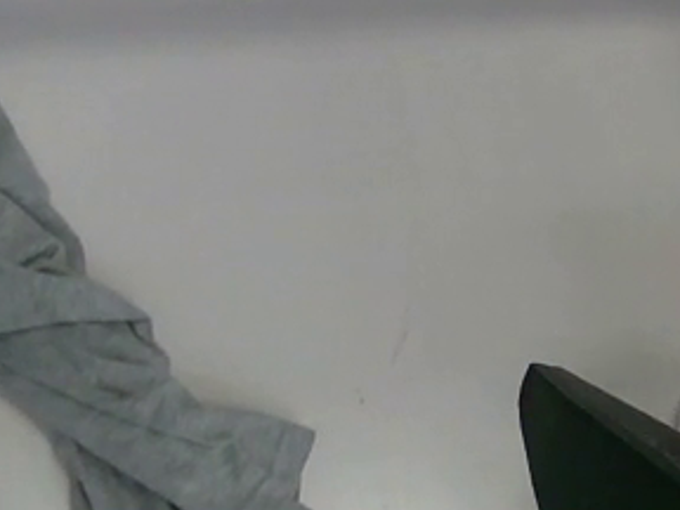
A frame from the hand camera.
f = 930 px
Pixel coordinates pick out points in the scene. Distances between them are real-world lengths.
The point at (x=265, y=282) and the point at (x=182, y=38) are 17.1cm apart.
Judging by eye, the point at (x=513, y=154) is 62.9cm from the camera.
The camera sees the point at (x=182, y=38) at a depth of 58.7cm.
In this image, the depth of the point at (x=494, y=123) is roughly 63.4cm.
The depth at the point at (x=265, y=282) is 53.8cm.
